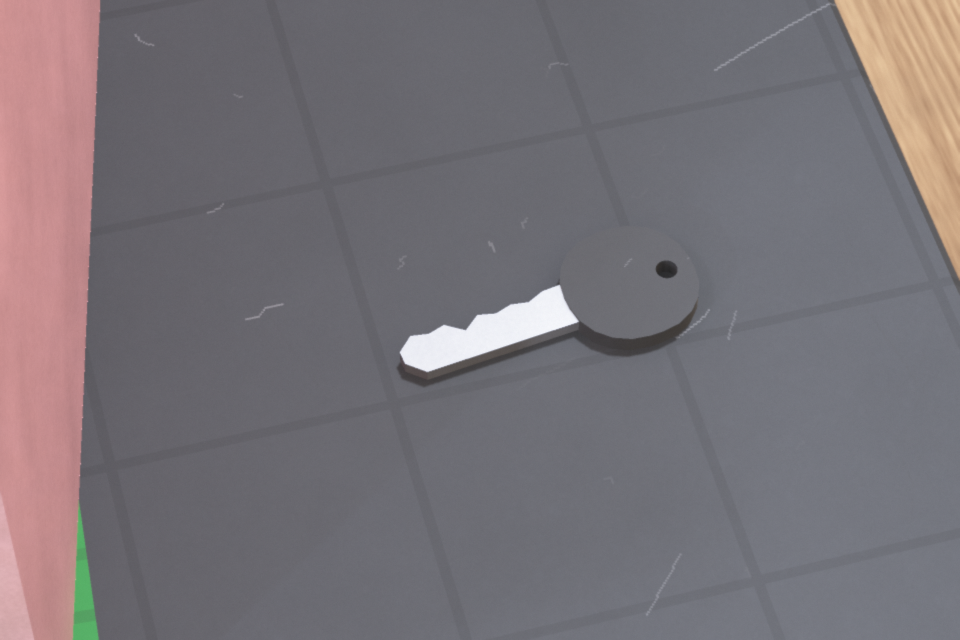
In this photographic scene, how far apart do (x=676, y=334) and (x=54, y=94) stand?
120 mm

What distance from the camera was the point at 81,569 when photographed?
514 mm

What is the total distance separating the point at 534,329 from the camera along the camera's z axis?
0.540 metres

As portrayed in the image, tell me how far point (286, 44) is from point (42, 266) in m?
0.118

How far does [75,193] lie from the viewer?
1.740 ft

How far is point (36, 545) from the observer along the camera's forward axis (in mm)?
459

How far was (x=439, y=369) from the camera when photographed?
1.755 ft

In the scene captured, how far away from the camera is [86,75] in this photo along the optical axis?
21.88 inches

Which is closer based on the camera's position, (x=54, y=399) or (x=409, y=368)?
(x=54, y=399)

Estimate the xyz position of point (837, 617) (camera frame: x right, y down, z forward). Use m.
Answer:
(0.060, 0.050, 0.510)

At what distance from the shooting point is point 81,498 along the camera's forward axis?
0.522 metres

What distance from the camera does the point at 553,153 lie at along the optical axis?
1.858 feet

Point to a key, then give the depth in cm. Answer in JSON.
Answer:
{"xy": [585, 301], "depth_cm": 54.3}

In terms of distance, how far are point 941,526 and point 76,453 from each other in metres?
0.149

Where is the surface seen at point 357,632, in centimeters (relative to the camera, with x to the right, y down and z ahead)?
(-2.0, 5.2, 50.7)

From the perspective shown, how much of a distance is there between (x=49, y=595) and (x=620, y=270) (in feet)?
0.421

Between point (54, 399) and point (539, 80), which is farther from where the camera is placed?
point (539, 80)

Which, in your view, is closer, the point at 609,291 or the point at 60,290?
the point at 60,290
